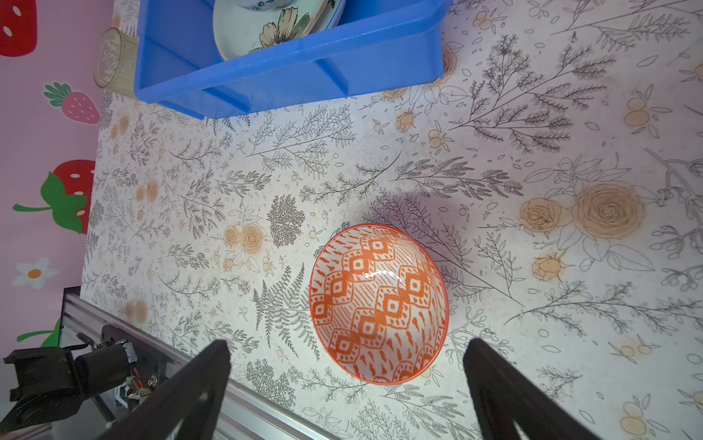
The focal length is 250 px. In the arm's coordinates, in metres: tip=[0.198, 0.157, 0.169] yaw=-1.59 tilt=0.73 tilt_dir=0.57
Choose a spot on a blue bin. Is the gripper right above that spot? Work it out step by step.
Blue bin: at (379, 52)
Spot straight below the gripper: (415, 292)
Offset right in the picture ≈ -0.012 m
Offset up in the picture ≈ 0.185 m
Picture right, in the arm's axes = (cos(yaw), sin(yaw)) = (cos(-1.59), sin(-1.59)) = (-0.019, -1.000)
Picture up, in the arm's axes = (-sin(yaw), cos(yaw)) = (1.000, -0.019)
Move = offset right * picture right + offset up * picture up = -0.012 * (-0.019, -1.000) + 0.185 * (1.000, -0.019) = (0.185, 0.008) m
Target = tip + move = (0.198, 0.157) + (0.185, 0.008) = (0.383, 0.165) m
Length of the move = sqrt(0.185^2 + 0.008^2) = 0.185 m
Lined up (within 0.02 m)? 0.185 >= 0.02, so no
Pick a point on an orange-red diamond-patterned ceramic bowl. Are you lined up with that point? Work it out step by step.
Orange-red diamond-patterned ceramic bowl: at (379, 303)
Spot straight below the gripper: (415, 292)
Offset right in the picture ≈ -0.036 m
Offset up in the picture ≈ -0.013 m
Picture right, in the arm's axes = (cos(yaw), sin(yaw)) = (cos(-1.59), sin(-1.59)) = (-0.019, -1.000)
Picture up, in the arm's axes = (-sin(yaw), cos(yaw)) = (1.000, -0.019)
Move = offset right * picture right + offset up * picture up = -0.036 * (-0.019, -1.000) + (-0.013) * (1.000, -0.019) = (-0.012, 0.036) m
Target = tip + move = (0.198, 0.157) + (-0.012, 0.036) = (0.186, 0.193) m
Length of the move = sqrt((-0.012)^2 + 0.036^2) = 0.038 m
Lined up (within 0.02 m)? 0.038 >= 0.02, so no
